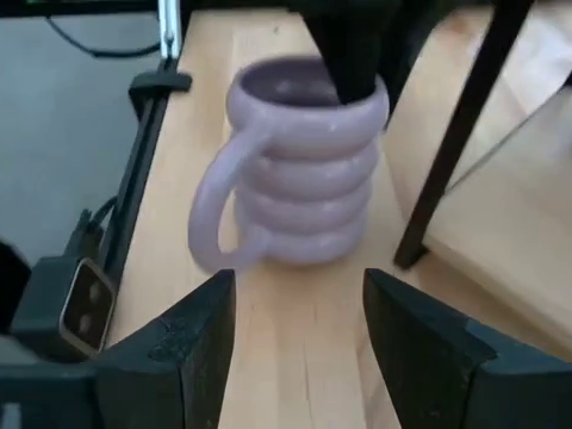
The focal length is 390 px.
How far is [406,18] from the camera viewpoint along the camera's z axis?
0.20 meters

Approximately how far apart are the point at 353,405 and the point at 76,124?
5.860 feet

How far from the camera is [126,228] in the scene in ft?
0.91

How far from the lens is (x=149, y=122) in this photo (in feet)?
1.17

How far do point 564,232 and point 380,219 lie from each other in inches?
4.28

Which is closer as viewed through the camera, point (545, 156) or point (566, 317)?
point (566, 317)

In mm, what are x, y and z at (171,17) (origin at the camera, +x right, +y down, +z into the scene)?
(-127, -217, 420)

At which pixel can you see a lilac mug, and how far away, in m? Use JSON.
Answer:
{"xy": [299, 163], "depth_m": 0.187}

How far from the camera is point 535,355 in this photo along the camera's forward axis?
0.06 meters

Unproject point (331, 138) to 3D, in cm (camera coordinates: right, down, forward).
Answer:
(2.1, -3.5, 18.0)

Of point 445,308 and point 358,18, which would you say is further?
point 358,18

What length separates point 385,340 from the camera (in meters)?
0.09

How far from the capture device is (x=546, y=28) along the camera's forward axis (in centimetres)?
47.2

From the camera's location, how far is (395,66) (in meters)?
0.21

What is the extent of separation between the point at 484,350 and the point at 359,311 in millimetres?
184

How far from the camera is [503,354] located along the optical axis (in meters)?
0.06

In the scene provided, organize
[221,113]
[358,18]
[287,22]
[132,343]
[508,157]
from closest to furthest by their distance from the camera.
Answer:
[132,343] → [358,18] → [508,157] → [221,113] → [287,22]

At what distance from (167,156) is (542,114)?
0.29m
